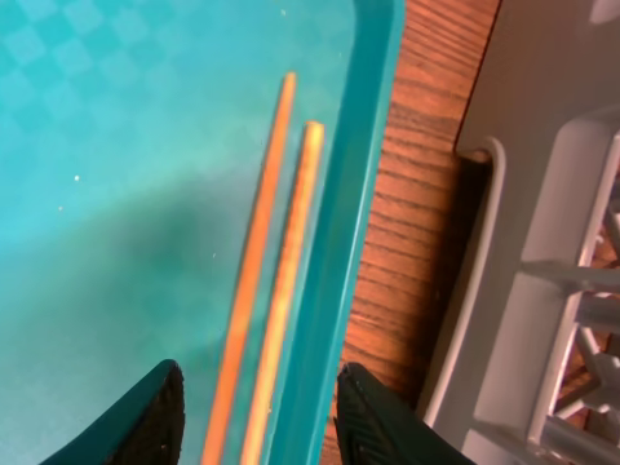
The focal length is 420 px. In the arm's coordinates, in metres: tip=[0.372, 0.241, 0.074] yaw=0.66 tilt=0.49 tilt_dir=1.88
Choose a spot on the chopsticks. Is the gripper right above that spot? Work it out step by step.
Chopsticks: pixel (262, 221)
Spot straight below the gripper: (224, 320)
Gap right in the picture ≈ 0.016 m
Gap up in the picture ≈ 0.041 m
Picture right, in the arm's axes = (cos(yaw), sin(yaw)) = (cos(0.66), sin(0.66)) = (0.790, 0.613)
Picture up, in the arm's axes = (-sin(yaw), cos(yaw)) = (-0.613, 0.790)
Move = gap right × picture right + gap up × picture up = 0.016 × (0.790, 0.613) + 0.041 × (-0.613, 0.790) = (-0.012, 0.042) m
Target = tip + move = (0.372, 0.241) + (-0.012, 0.042) = (0.360, 0.283) m
Distance to move = √((-0.012)² + 0.042²) = 0.044 m
Lined up (within 0.02 m)? 0.044 ≥ 0.02, so no
